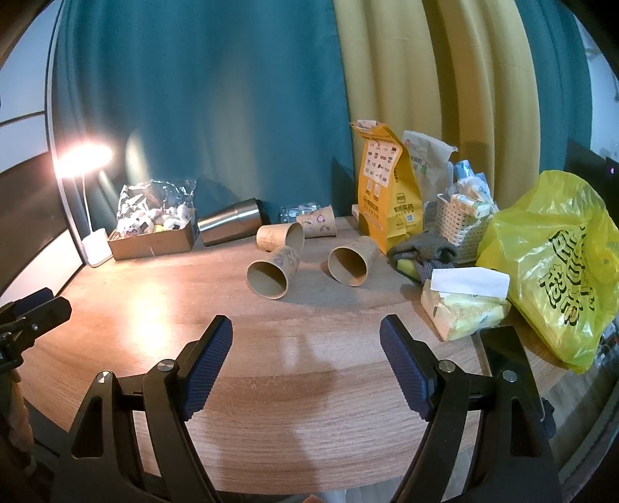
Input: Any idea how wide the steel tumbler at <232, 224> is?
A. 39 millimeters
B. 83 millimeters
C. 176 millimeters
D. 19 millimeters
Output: B.
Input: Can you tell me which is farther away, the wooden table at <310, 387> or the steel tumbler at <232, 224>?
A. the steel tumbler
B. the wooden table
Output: A.
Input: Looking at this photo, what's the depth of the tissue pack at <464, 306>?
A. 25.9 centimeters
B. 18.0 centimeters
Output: A.
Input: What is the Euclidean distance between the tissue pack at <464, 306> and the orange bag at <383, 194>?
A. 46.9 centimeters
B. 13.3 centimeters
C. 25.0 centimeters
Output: C.
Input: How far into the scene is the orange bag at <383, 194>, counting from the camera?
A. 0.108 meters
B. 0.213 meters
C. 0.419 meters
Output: C.
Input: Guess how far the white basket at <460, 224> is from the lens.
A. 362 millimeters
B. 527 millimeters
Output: A.
